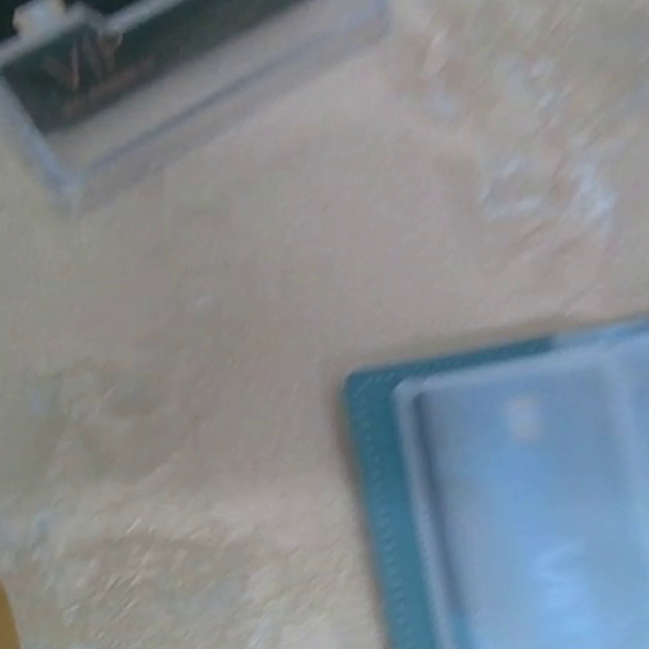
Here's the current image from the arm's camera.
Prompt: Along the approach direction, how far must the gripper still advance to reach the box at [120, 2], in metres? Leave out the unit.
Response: 0.119

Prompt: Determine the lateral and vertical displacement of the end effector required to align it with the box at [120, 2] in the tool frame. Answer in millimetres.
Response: 60 left; 61 up

